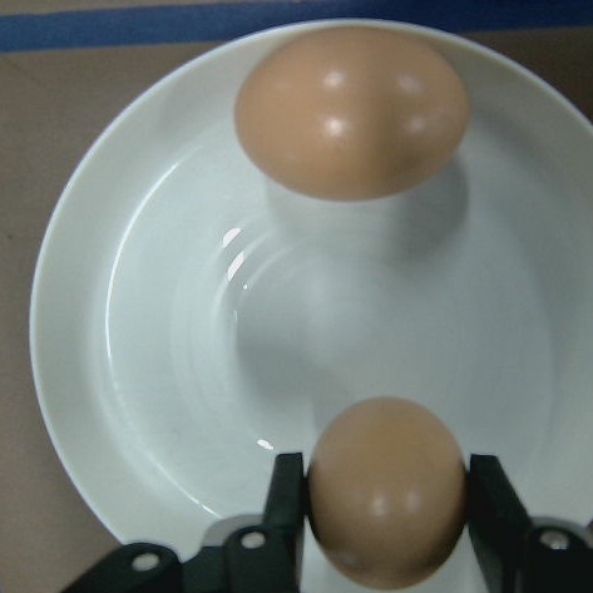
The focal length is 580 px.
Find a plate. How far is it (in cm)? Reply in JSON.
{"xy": [216, 307], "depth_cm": 18.1}
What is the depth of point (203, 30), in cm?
16.6
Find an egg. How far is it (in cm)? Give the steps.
Position in the image: (385, 475)
Endpoints: (309, 493), (465, 493)
Span in the image = 465 − 309 = 156 px
Real span ≈ 3.7 cm
Distance = focal length × real span / span in the image = 580 × 3.7 / 156 = 13.8 cm
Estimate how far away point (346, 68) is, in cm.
13.7
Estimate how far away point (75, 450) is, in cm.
18.1
